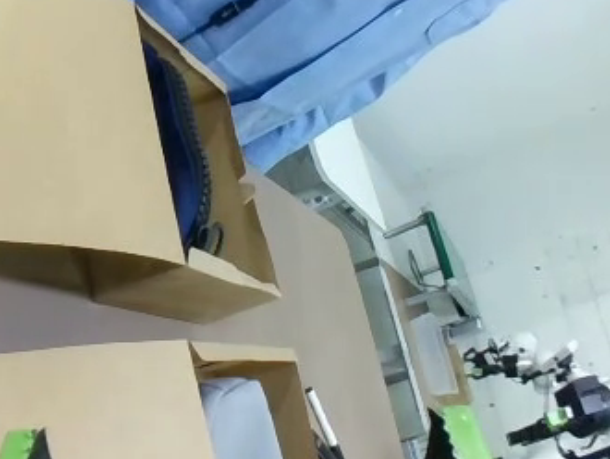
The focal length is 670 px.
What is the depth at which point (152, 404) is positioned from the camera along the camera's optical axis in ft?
1.23

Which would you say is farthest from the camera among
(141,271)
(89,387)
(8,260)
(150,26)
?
(150,26)

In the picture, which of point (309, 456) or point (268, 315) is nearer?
point (309, 456)

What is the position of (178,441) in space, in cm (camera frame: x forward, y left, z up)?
(38.1, 7.4, -12.6)

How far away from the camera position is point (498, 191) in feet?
11.75

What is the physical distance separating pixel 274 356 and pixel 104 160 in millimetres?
222

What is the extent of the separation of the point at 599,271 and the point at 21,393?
11.259 feet

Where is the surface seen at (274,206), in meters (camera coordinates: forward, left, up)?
(0.955, 0.043, 0.033)

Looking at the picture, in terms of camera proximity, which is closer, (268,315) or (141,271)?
(141,271)

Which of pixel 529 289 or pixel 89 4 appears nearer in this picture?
pixel 89 4

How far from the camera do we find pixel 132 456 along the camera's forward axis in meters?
0.35

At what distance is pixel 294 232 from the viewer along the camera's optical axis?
3.283ft

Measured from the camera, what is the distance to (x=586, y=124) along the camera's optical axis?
3.52m

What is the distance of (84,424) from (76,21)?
0.925ft

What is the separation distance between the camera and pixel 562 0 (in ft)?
8.72

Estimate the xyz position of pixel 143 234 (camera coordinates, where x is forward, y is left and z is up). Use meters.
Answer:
(0.428, 0.105, -0.003)

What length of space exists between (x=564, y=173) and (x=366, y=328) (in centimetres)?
266.7

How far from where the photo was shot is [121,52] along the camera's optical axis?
48.4 cm

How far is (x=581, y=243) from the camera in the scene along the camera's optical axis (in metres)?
3.37

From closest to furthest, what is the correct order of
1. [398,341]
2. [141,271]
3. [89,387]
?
[89,387], [141,271], [398,341]

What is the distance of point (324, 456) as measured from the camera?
730 mm

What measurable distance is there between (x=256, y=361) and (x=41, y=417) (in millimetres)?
239

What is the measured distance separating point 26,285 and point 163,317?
0.17m
